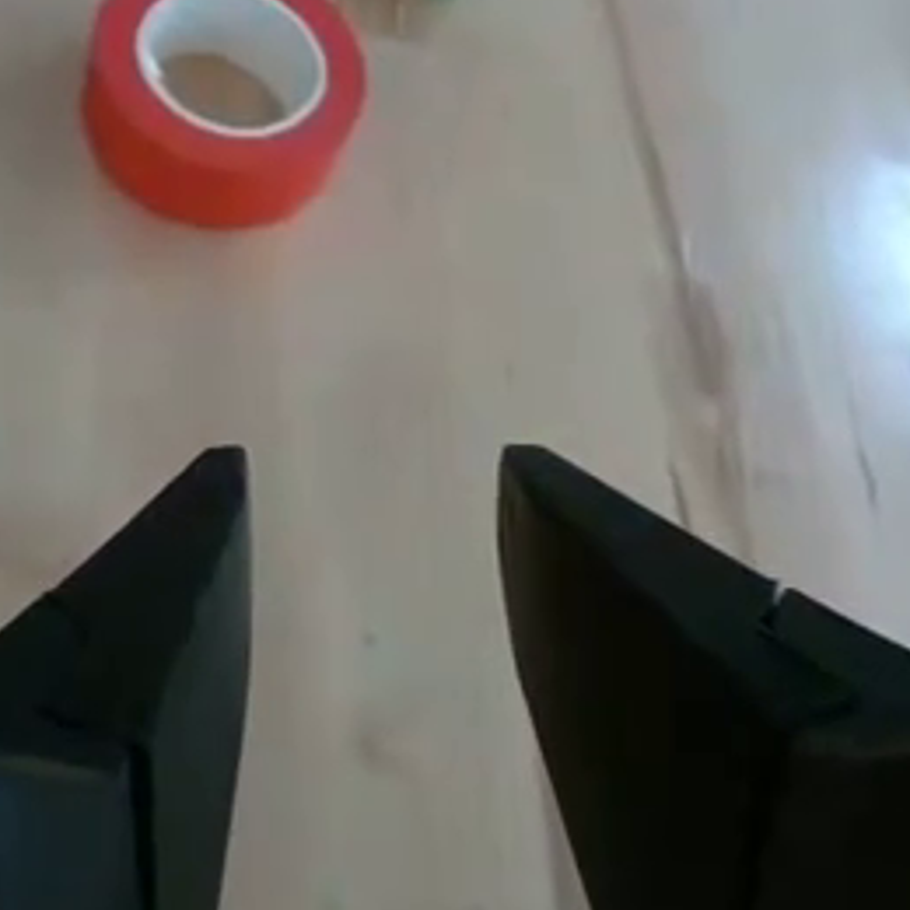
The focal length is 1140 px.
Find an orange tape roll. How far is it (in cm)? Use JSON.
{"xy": [222, 5], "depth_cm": 26.2}
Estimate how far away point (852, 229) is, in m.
0.314
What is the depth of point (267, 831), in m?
0.205
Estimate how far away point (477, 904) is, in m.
0.209
